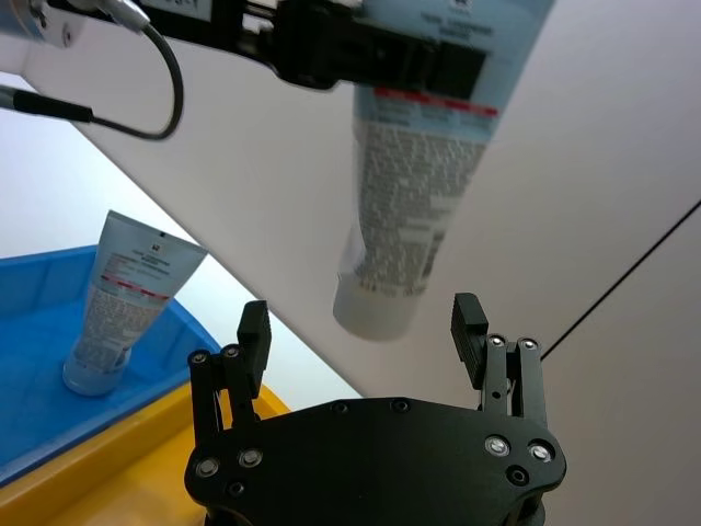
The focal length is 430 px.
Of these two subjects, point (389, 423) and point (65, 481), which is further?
point (65, 481)

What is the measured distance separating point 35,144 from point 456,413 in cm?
70.0

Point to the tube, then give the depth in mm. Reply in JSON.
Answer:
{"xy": [411, 209], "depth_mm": 169}

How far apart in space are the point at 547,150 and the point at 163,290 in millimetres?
390

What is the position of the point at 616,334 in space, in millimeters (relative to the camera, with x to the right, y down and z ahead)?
(270, 75, 438)

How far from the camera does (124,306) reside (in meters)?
0.31

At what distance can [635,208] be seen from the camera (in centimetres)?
41.6

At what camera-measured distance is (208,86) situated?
23.83 inches

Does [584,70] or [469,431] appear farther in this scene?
[584,70]

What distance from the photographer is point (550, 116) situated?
0.44 metres

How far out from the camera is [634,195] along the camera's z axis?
41.5 cm

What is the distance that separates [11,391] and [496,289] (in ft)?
1.53

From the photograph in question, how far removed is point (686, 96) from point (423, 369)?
391 millimetres

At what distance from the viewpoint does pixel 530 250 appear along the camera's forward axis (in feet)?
1.53

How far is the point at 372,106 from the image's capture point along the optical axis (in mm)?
148

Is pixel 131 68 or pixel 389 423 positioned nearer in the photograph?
pixel 389 423

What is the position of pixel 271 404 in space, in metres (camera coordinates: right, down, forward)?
(-0.071, 0.125, 0.374)

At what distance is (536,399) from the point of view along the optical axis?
0.14m
